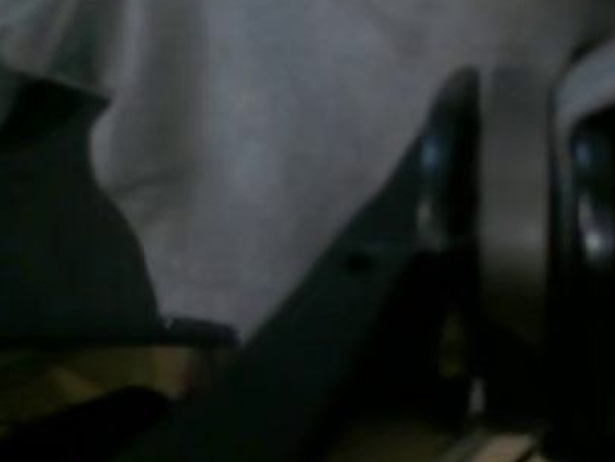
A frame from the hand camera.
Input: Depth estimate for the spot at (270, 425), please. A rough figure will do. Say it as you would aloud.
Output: Seven centimetres
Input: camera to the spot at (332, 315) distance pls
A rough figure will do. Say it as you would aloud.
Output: Eight centimetres
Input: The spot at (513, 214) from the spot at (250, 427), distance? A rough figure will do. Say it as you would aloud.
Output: Four centimetres
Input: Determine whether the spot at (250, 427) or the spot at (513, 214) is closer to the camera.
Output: The spot at (250, 427)
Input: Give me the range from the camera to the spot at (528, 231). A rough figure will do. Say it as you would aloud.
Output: Nine centimetres
